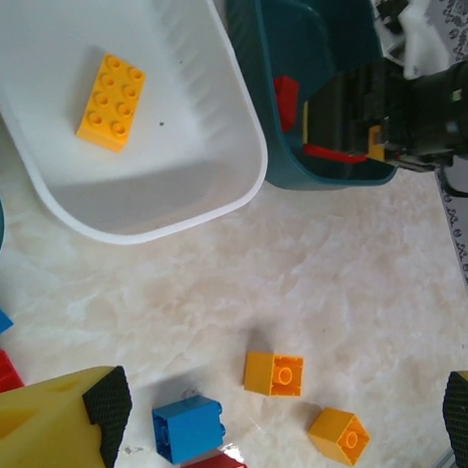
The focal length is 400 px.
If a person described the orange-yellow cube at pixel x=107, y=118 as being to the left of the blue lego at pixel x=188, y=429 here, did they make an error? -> no
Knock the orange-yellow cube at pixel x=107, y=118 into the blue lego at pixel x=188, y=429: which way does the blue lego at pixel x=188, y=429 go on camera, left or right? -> right
